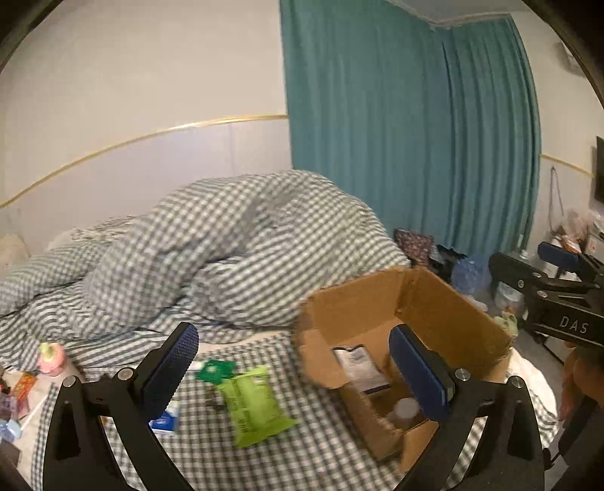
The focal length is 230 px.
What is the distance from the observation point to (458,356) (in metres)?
0.322

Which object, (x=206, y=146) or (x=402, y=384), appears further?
(x=206, y=146)

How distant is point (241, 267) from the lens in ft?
1.479

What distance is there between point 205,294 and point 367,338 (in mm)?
352

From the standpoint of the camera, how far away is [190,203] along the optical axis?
1.362 feet

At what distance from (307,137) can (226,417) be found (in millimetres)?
1401

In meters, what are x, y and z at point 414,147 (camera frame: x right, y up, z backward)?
(0.984, 0.905, -1.550)

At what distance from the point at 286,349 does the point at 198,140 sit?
43.45 inches

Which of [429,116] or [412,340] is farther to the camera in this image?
[429,116]

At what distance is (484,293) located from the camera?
4.457 ft

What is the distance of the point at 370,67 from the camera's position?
115.8 centimetres

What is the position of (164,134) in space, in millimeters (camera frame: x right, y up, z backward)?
(-675, 650, -955)

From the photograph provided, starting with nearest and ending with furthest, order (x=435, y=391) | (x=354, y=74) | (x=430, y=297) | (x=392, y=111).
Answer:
(x=435, y=391), (x=430, y=297), (x=354, y=74), (x=392, y=111)

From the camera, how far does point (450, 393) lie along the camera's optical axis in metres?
0.056

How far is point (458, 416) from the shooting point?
0.149ft

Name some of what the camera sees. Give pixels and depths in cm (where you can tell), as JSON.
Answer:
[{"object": "box", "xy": [446, 321], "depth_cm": 35.9}, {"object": "green packet", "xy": [253, 400], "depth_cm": 32.9}, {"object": "bunched checked duvet", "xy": [227, 246], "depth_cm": 45.3}, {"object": "pink bottle", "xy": [51, 357]}]

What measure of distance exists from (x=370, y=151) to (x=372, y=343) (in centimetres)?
143.0

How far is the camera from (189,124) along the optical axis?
98.5cm
